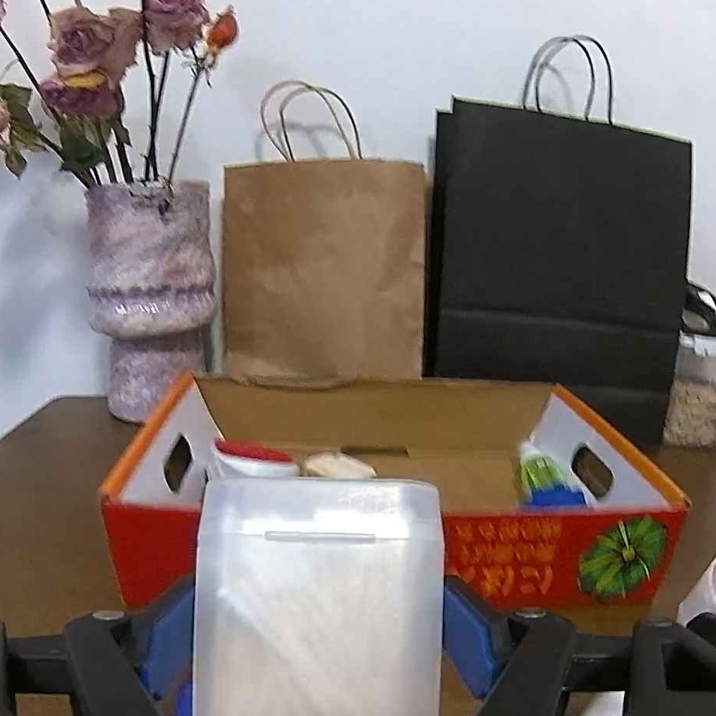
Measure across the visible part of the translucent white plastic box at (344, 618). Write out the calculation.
Real size: about 5.6 cm
Endpoints: (194, 614), (442, 622)
Size in the image = sqrt((442 - 194)^2 + (622 - 614)^2) = 248 px
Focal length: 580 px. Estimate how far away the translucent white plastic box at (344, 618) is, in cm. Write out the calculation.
Distance = focal length * real size / size in the image = 580 * 5.6 / 248 = 13.1 cm
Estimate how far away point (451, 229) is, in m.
0.491
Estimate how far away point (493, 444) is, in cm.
51.9
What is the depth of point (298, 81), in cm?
53.9
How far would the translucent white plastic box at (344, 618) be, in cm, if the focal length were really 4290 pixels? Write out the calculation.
Distance = focal length * real size / size in the image = 4290 * 5.6 / 248 = 96.9 cm
